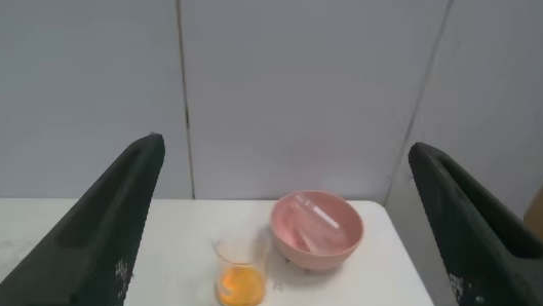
Q1. Given 130 cm, is the point at (0, 76) nearer the camera than that? (yes/no)
A1. Yes

Q2. Of the point at (369, 275) and the point at (364, 176), which has the smaller depth?
A2. The point at (369, 275)

Q3. How far into the scene is the point at (283, 304), counting from the camera? Give it in cm.
A3. 48.2 cm

Q4. I'd like the distance from the camera to the point at (233, 208). Give it in cm.
A4. 65.5 cm

Q5. What's the distance to the point at (39, 31) from the camera position? Give it in cm.
A5. 47.8 cm

Q6. What's the camera's distance to the point at (394, 298)? Give it in cm.
A6. 50.5 cm

